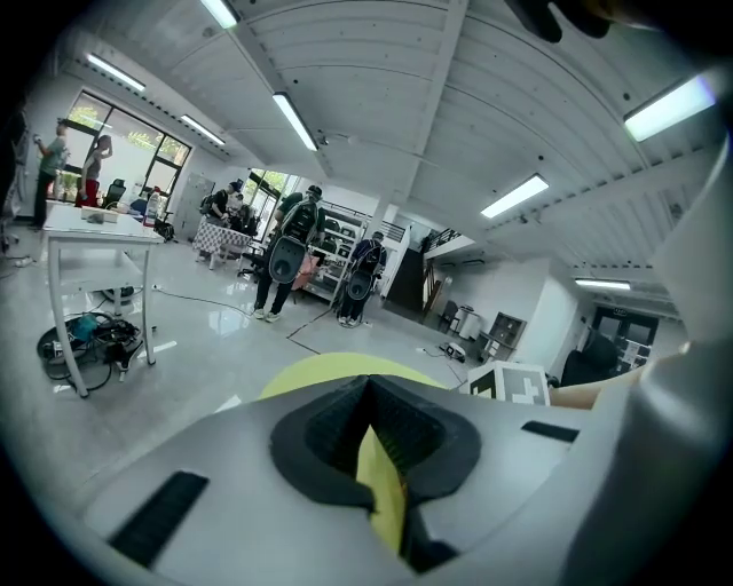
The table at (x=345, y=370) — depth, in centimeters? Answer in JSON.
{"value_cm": 43.0}
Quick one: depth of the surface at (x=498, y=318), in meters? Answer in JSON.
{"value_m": 3.355}
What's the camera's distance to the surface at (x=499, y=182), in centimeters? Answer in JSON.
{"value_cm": 172.5}
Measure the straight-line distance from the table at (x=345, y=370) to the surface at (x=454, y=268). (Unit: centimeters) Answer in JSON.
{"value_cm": 668.0}
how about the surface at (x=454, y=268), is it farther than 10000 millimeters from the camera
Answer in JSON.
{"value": false}
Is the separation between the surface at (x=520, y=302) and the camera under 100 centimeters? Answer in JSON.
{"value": false}
